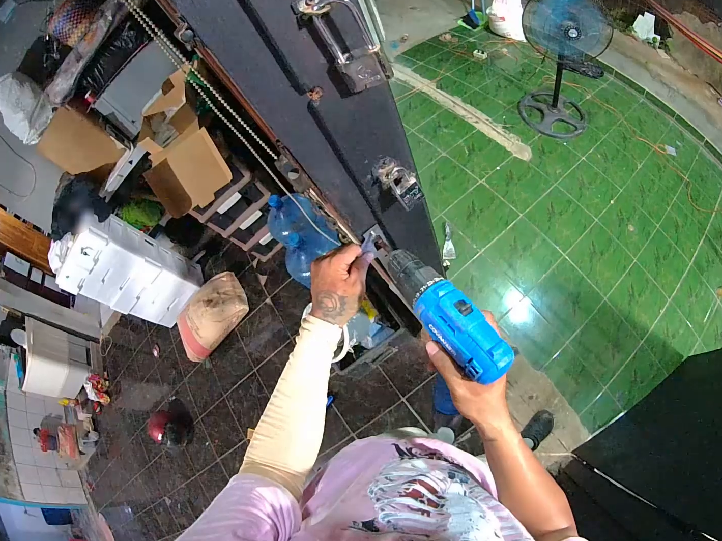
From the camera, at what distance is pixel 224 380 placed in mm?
1703

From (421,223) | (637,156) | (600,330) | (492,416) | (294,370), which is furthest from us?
(637,156)

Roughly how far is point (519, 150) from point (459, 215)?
57.0cm

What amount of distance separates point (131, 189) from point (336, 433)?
1759 millimetres

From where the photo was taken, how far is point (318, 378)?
1.280ft

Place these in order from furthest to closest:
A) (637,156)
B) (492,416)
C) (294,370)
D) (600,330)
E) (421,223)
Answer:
(637,156) → (600,330) → (421,223) → (294,370) → (492,416)

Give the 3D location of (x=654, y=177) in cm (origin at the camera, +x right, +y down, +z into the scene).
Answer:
(176.0, -59.4, 121.3)

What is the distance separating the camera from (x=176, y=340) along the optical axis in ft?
6.41

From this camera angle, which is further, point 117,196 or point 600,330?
point 117,196

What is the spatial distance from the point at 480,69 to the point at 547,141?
2.867 feet

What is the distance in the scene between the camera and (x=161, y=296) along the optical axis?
5.751ft

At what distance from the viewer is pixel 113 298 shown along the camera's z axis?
4.959 ft

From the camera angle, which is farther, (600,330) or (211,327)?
(211,327)

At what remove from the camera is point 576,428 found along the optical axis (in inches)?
40.18

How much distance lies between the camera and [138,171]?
1.39 meters

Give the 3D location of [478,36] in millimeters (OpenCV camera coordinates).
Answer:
(995, -2138, 2098)

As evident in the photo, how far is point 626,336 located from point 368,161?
1546 mm

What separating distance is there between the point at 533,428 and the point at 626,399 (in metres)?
0.53

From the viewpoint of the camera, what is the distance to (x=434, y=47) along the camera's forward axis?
2.16 metres

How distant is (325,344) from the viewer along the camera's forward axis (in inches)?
15.47

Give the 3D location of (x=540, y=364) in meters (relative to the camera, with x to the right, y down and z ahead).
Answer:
(0.788, 0.421, 1.184)

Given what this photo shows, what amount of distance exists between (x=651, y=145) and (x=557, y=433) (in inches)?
76.08

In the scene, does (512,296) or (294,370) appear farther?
(512,296)
